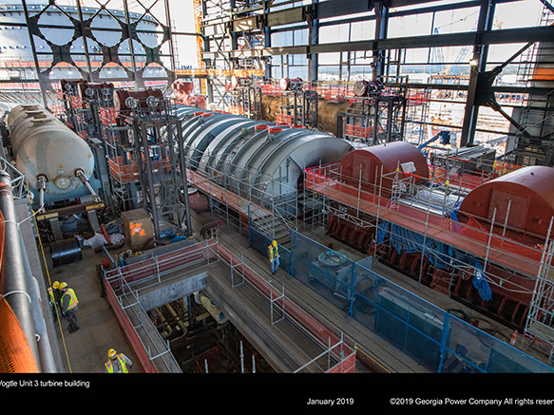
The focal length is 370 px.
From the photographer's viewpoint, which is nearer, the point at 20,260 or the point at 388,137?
the point at 20,260

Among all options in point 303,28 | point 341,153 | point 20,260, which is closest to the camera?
point 20,260

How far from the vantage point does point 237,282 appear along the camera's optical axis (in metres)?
13.0

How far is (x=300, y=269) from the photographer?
1323cm

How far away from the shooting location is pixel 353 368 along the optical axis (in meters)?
9.14

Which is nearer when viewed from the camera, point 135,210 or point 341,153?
point 135,210

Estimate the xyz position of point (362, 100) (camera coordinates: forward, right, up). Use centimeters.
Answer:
(2580, 600, 751)

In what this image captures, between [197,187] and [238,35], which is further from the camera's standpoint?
[238,35]

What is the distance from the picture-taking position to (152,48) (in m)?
38.5

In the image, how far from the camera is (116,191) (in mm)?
18948

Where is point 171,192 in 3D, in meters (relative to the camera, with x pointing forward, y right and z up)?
(15.72, -4.42, 0.64)

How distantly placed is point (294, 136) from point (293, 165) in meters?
1.98

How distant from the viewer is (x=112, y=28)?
3645 cm

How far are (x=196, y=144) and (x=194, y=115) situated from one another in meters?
5.23

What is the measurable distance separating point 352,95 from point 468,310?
76.6 ft

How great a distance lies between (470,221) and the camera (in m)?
11.4

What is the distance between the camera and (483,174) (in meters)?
15.3

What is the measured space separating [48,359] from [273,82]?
39.5m

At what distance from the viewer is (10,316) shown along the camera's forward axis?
1.78m

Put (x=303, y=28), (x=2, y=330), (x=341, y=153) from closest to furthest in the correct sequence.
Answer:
(x=2, y=330) < (x=341, y=153) < (x=303, y=28)

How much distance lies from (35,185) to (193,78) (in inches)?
1315

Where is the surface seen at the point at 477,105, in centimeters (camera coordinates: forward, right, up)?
(2137, 1173, 594)

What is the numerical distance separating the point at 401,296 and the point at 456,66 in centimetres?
5257
